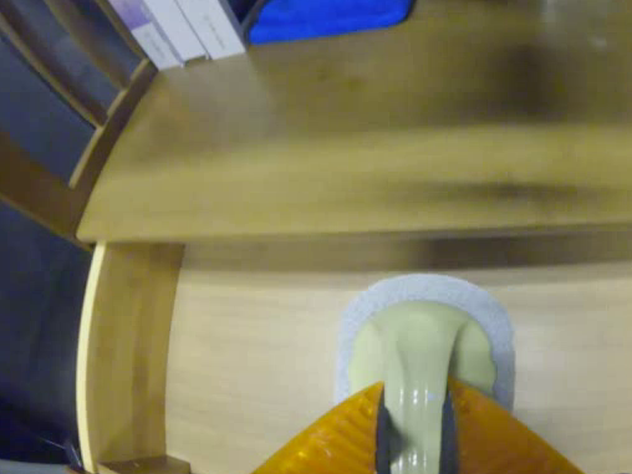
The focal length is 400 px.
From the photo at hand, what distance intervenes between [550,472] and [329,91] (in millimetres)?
259

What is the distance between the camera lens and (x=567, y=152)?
183 mm

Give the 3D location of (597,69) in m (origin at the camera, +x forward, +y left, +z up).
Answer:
(0.197, -0.181, 0.133)

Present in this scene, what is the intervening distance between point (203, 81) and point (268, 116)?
95 millimetres

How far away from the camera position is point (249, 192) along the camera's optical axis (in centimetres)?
23.7

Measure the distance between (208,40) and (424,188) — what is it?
242 millimetres

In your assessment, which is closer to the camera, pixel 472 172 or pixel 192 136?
pixel 472 172

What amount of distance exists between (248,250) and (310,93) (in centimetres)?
17.1

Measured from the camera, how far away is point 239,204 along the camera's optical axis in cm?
23.6

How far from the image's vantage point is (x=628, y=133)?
0.571ft

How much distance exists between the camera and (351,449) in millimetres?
92

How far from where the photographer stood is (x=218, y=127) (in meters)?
0.270

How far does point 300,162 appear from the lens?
0.766 feet

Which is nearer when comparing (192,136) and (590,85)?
(590,85)

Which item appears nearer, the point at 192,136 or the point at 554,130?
the point at 554,130

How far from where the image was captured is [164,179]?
0.268 metres

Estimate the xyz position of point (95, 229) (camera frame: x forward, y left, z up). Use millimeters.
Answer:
(276, 175, 5)
